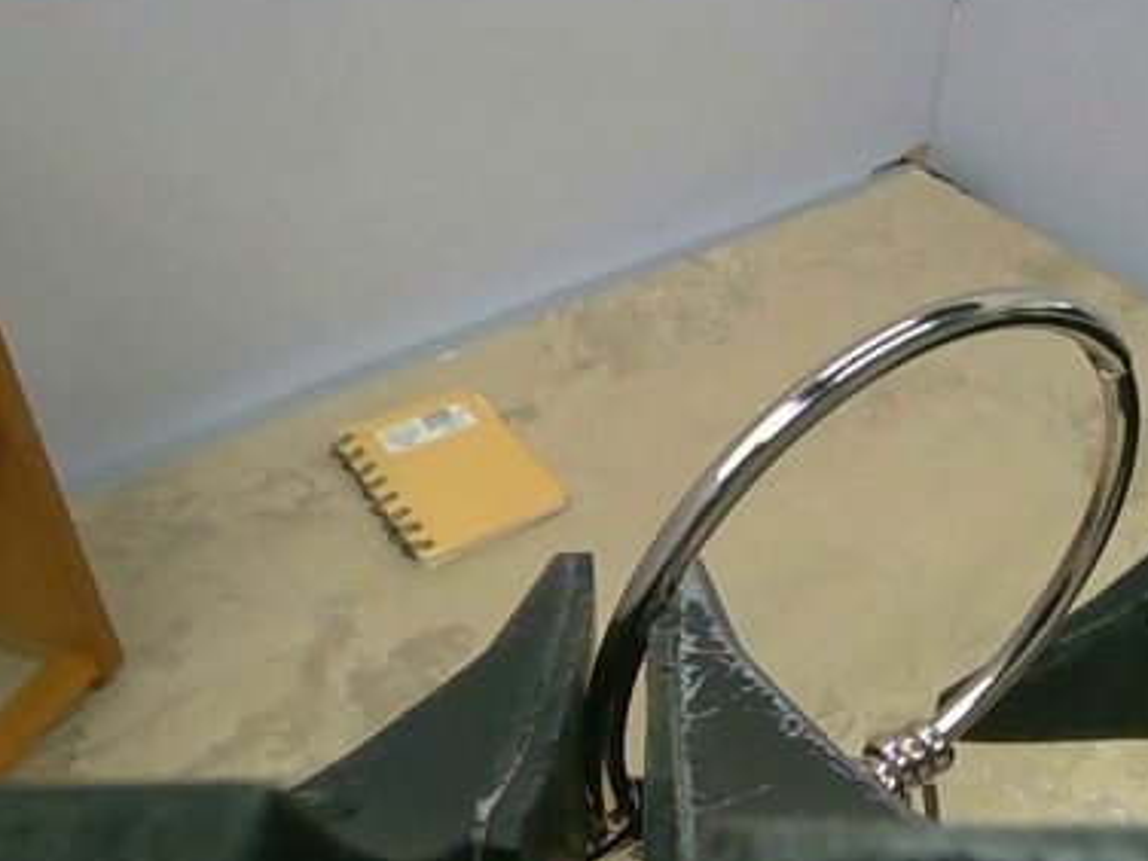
Q1. I'm wondering whether the tan notebook is less wide than 0.16 m. Write 1 for yes and 0 for no.
A1. 1

Q2. how far away is the tan notebook from the camera in this shot
A2. 0.599 m

